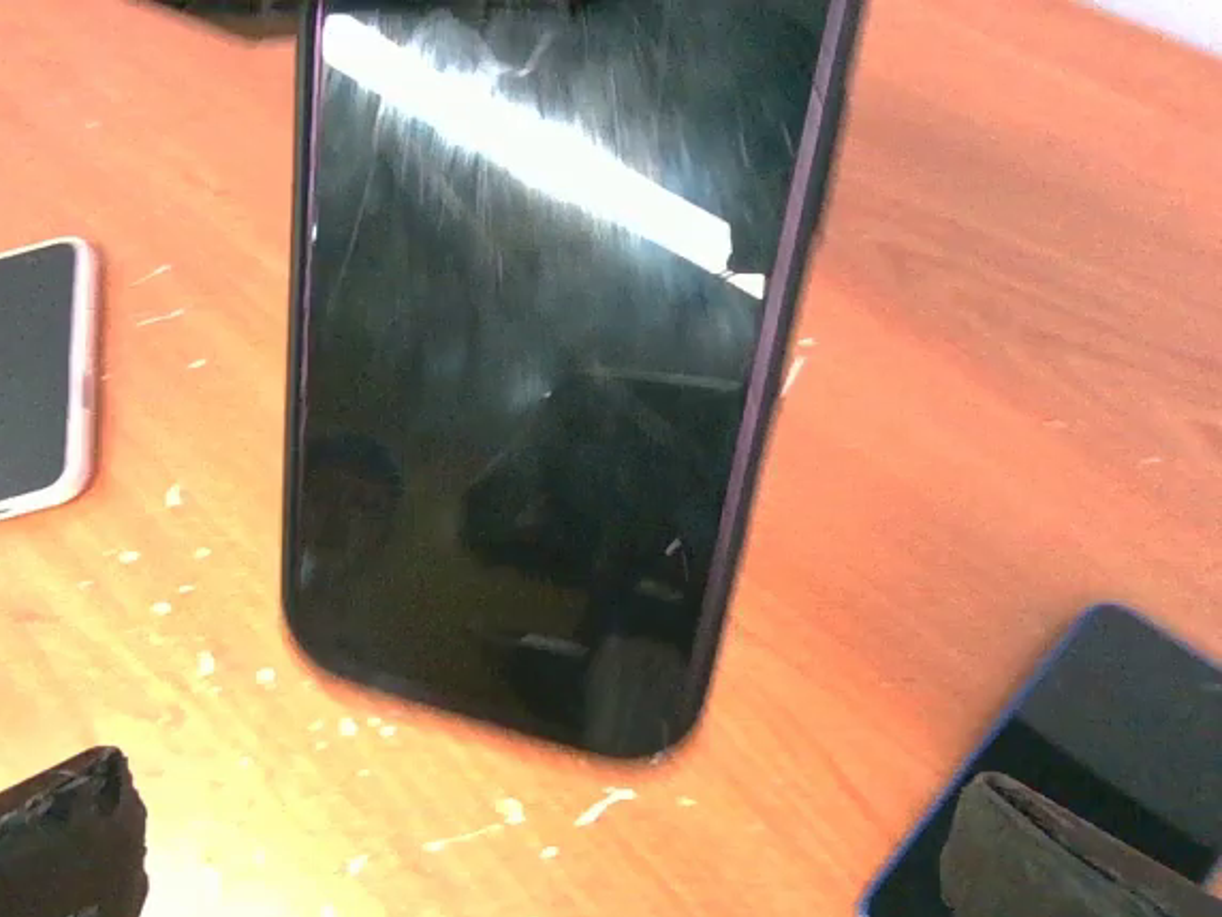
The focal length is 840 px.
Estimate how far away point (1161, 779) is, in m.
0.267
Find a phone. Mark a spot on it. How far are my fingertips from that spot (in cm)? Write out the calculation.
Where the fingertips would meet: pixel (550, 794), depth ≈ 9.6 cm
Phone: pixel (539, 364), depth ≈ 12.1 cm
Forward = object depth - fingertip depth = 12.1 - 9.6 = 2.5 cm
Right of the fingertips ≈ -0.1 cm
Down from the fingertips ≈ -5.4 cm
Straight-line distance = sqrt(forward^2 + right^2 + down^2) = sqrt(2.5^2 + (-0.1)^2 + (-5.4)^2) = 6.0 cm
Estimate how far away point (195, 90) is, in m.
0.477
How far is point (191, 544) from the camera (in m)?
0.354
